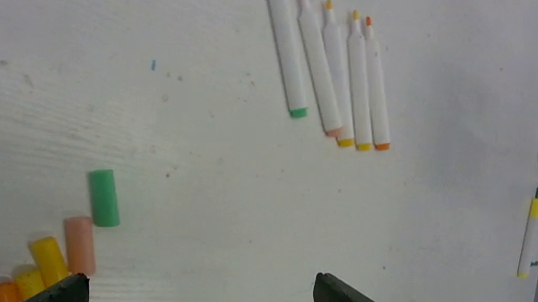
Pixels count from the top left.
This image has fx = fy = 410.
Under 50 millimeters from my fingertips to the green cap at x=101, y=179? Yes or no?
No

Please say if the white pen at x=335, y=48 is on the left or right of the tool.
right

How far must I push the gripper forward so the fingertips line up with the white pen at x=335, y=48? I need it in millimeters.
217

